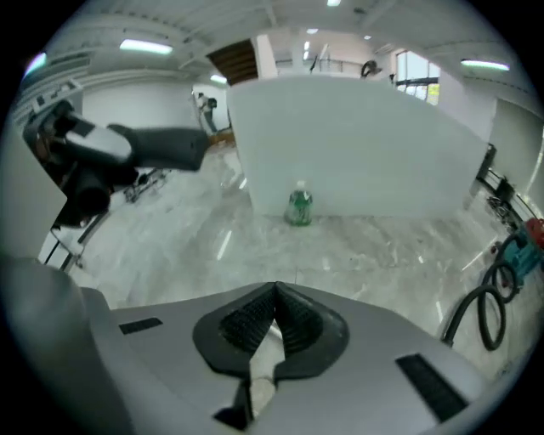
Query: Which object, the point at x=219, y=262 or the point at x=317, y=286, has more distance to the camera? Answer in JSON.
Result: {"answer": "point at x=219, y=262"}
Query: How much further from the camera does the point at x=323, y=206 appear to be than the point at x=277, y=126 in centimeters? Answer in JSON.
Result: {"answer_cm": 19.3}
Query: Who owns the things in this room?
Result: Can't tell from the photo.
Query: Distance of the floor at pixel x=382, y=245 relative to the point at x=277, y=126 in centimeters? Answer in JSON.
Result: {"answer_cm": 66.0}
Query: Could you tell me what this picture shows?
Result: It's a wide, fisheye view from a gripper in a brightly lit indoor space, with a green bottle standing on a shiny floor in front of a white partition and some equipment around the sides.
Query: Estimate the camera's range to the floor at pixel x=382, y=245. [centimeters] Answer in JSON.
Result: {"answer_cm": 46.6}
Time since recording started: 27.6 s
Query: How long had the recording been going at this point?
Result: It had been going for 27.6 seconds.
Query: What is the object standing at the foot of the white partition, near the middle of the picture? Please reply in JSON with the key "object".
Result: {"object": "green bottle"}
